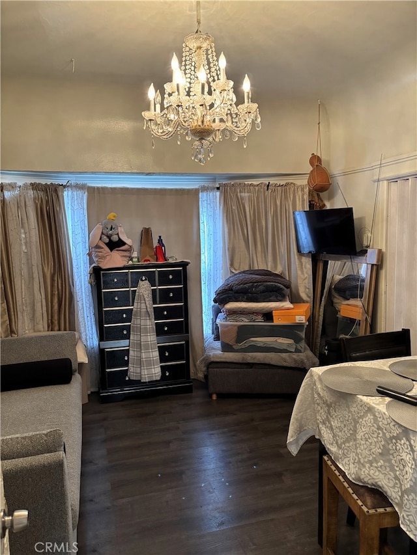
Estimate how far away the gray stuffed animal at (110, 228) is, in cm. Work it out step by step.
Endpoints: (111, 212), (113, 242)
Real size ≈ 27.7 cm
Apparent size = √((113 − 111)² + (242 − 212)²) = 30 px
Focal length ≈ 390 px
Depth = focal length × real size / apparent size = 390 × 27.7 / 30 = 360.1 cm
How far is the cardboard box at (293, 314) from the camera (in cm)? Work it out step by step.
Endpoints: (272, 314), (310, 313)
Real size ≈ 35.5 cm
Apparent size = √((310 − 272)² + (314 − 313)²) = 38 px
Depth = focal length × real size / apparent size = 390 × 35.5 / 38 = 364.3 cm
